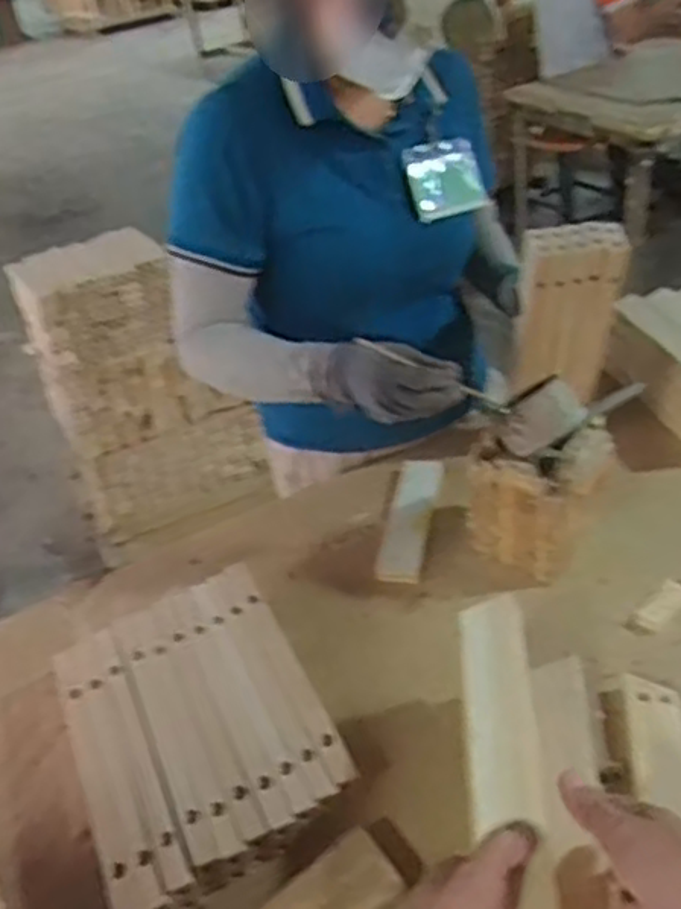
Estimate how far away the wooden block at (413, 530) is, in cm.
101.1
